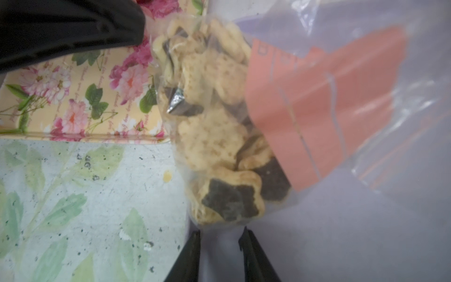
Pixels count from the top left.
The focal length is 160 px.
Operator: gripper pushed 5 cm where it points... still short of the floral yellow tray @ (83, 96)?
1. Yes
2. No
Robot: 1
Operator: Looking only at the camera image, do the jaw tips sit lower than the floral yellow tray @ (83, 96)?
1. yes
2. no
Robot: 1
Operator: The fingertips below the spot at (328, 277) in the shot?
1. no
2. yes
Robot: 1
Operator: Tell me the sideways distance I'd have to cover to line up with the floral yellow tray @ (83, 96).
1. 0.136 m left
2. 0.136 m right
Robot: 1
